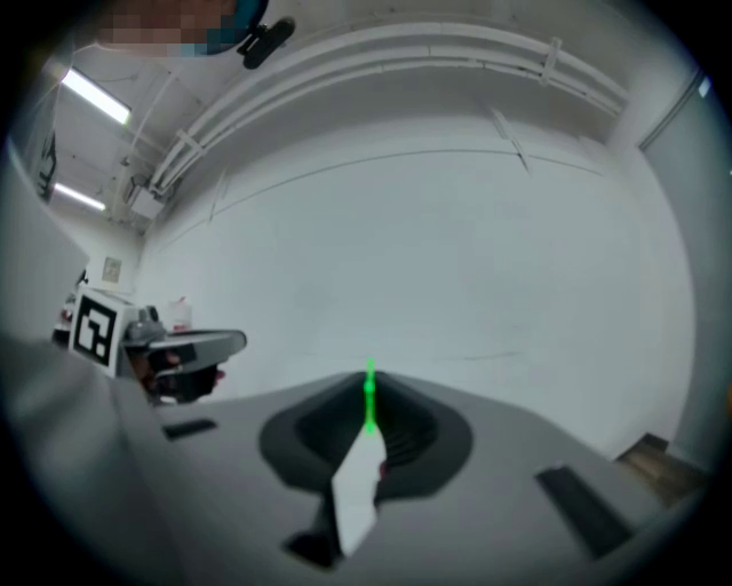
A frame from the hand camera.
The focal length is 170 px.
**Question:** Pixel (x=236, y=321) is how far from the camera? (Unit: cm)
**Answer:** approximately 90.4 centimetres

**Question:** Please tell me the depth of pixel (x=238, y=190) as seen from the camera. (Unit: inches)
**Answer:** approximately 44.3 inches

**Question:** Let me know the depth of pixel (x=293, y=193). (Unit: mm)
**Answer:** approximately 938 millimetres

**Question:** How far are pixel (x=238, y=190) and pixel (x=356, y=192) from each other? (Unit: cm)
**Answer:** approximately 112.2 centimetres

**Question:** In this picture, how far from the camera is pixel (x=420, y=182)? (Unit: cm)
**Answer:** approximately 76.7 centimetres

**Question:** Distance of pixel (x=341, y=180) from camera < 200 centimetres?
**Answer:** yes

